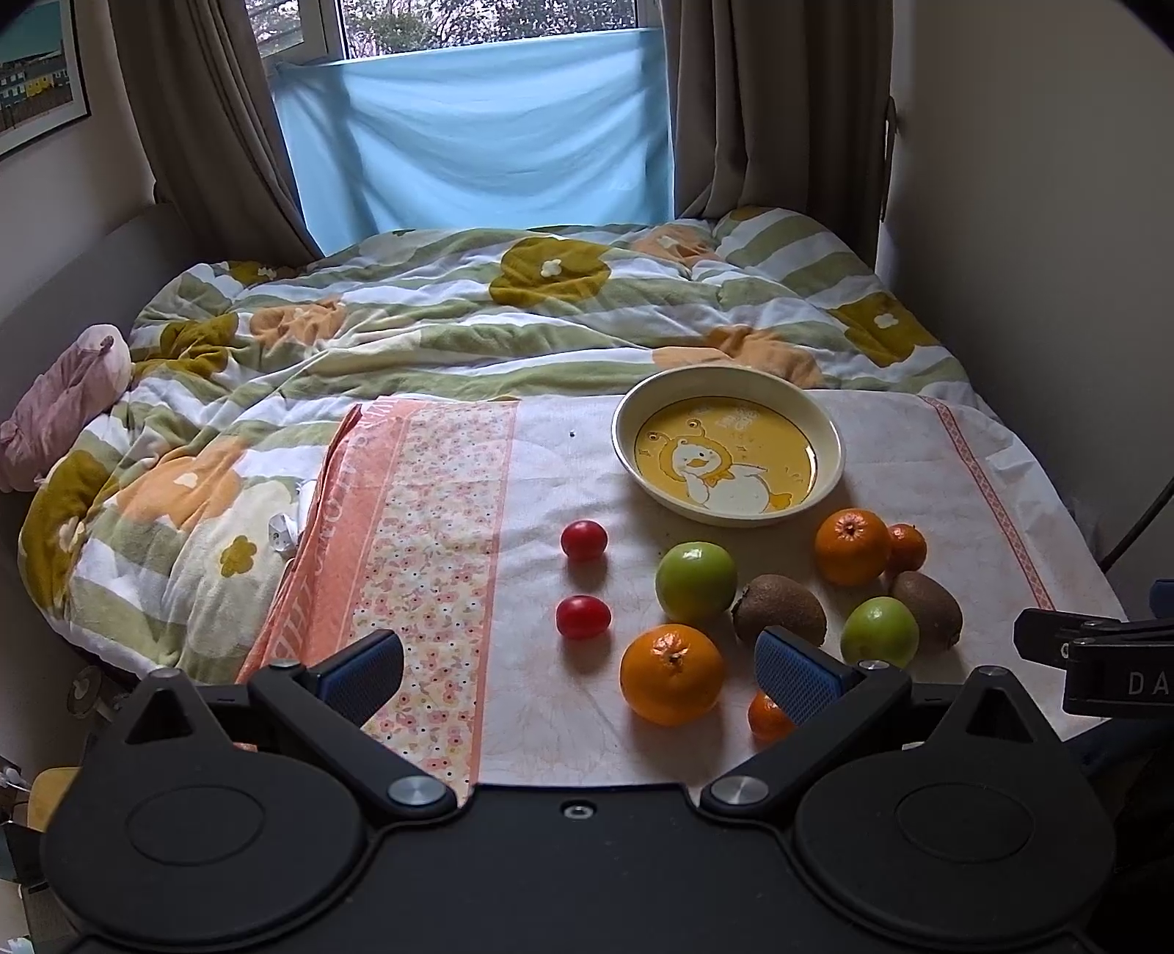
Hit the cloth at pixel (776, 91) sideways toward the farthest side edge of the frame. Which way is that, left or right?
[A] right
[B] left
B
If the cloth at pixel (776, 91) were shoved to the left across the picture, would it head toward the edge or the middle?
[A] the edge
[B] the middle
B
